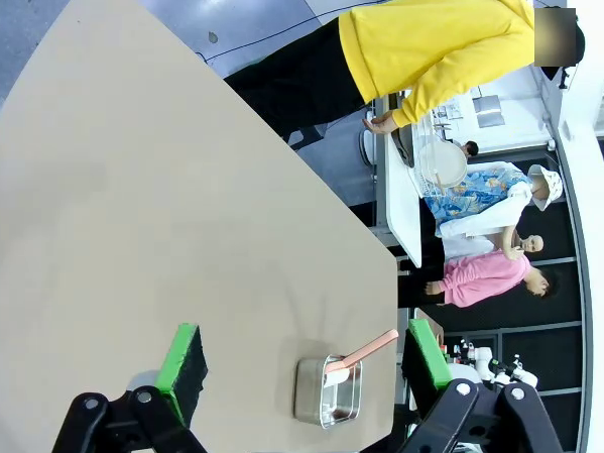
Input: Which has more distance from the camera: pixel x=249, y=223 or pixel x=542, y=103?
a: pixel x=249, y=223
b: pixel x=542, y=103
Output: b: pixel x=542, y=103
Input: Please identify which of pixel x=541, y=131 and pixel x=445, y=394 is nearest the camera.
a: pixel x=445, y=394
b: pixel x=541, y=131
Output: a: pixel x=445, y=394
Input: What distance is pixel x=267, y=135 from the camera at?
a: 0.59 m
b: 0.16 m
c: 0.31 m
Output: a: 0.59 m
